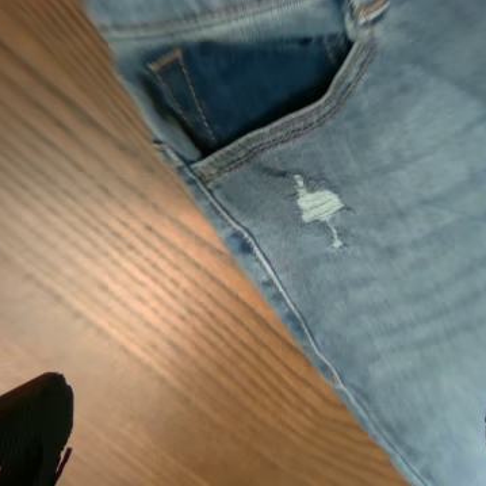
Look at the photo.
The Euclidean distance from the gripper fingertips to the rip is 11.5 centimeters.
